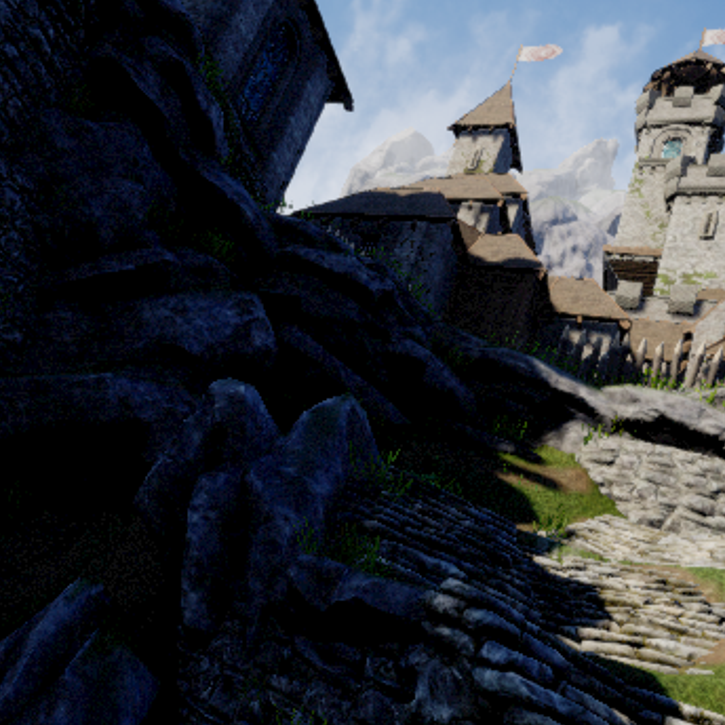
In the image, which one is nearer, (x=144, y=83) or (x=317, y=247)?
(x=144, y=83)

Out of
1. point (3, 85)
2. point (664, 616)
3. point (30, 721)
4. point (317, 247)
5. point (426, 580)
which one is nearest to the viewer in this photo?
point (30, 721)

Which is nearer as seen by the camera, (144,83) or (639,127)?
(144,83)

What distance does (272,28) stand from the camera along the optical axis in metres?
20.0

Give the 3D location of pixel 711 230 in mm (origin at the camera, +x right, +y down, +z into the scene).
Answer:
(24470, -9424, 53353)

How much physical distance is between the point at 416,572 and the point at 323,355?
8.74 metres

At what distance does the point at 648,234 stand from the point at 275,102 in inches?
1763

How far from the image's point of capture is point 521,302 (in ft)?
91.6

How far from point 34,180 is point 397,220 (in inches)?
670

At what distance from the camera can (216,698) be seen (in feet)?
24.8

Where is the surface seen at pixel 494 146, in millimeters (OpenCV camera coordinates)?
(7888, -13667, 44956)

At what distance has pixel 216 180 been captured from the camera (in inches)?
628

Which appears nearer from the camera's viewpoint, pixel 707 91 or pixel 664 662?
pixel 664 662

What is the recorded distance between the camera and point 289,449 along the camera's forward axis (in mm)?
10211

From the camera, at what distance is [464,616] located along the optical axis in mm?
5526

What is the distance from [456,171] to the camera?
4490cm

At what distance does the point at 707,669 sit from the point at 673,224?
52.5 meters

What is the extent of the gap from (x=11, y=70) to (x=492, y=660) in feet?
44.1

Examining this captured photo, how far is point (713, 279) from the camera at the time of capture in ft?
170

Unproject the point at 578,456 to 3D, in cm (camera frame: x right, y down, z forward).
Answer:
(546, 248, 1868)

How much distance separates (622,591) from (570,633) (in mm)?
1705

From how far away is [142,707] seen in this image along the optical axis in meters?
7.06

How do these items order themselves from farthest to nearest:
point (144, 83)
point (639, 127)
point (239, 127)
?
point (639, 127), point (239, 127), point (144, 83)
